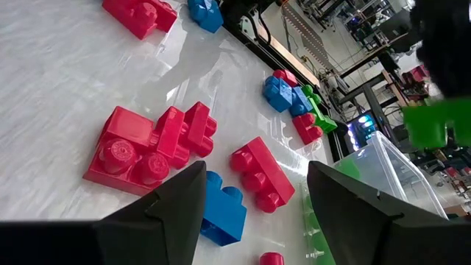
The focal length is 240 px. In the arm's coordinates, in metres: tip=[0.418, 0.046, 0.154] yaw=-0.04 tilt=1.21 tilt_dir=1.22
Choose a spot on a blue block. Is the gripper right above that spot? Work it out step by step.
Blue block: at (224, 210)
Where the gripper would land: (129, 253)
Gap right in the picture ≈ 0.071 m
Gap up in the picture ≈ 0.047 m
Picture right, in the arm's axes = (cos(yaw), sin(yaw)) = (cos(-0.04), sin(-0.04)) = (0.999, -0.040)
Picture up, in the arm's axes = (-sin(yaw), cos(yaw)) = (0.040, 0.999)
Move = gap right · picture right + gap up · picture up = 0.071 · (0.999, -0.040) + 0.047 · (0.040, 0.999) = (0.073, 0.044) m
Target = tip + move = (0.418, 0.046) + (0.073, 0.044) = (0.491, 0.090) m
Distance to move = √(0.073² + 0.044²) = 0.085 m
Lined up (within 0.02 m)? 0.085 ≥ 0.02, so no
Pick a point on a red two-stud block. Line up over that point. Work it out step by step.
Red two-stud block: at (140, 149)
Where the gripper would land: (129, 253)
Gap right in the picture ≈ -0.026 m (measured parallel to the ground, though from here the point appears right of the landing spot)
Gap up in the picture ≈ 0.079 m
Picture right, in the arm's axes = (cos(yaw), sin(yaw)) = (cos(-0.04), sin(-0.04)) = (0.999, -0.040)
Picture up, in the arm's axes = (-sin(yaw), cos(yaw)) = (0.040, 0.999)
Move = gap right · picture right + gap up · picture up = -0.026 · (0.999, -0.040) + 0.079 · (0.040, 0.999) = (-0.023, 0.080) m
Target = tip + move = (0.418, 0.046) + (-0.023, 0.080) = (0.395, 0.126) m
Distance to move = √((-0.023)² + 0.080²) = 0.083 m
Already lined up (within 0.02 m)? 0.083 ≥ 0.02, so no
